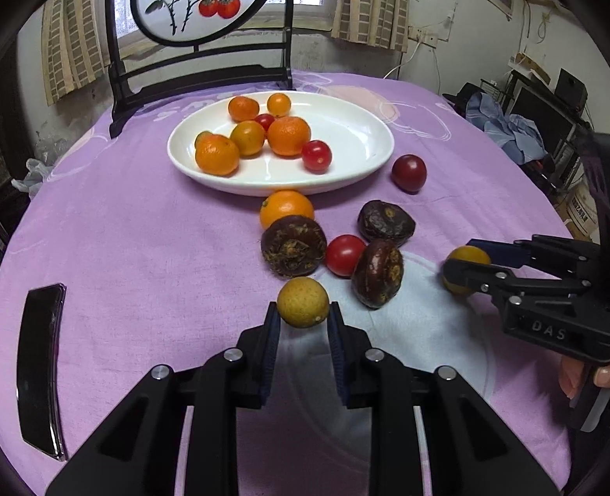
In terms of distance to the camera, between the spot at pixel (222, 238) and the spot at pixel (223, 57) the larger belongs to the spot at pixel (223, 57).
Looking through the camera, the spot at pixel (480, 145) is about 347 mm away.
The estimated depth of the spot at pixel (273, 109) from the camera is 296 mm.
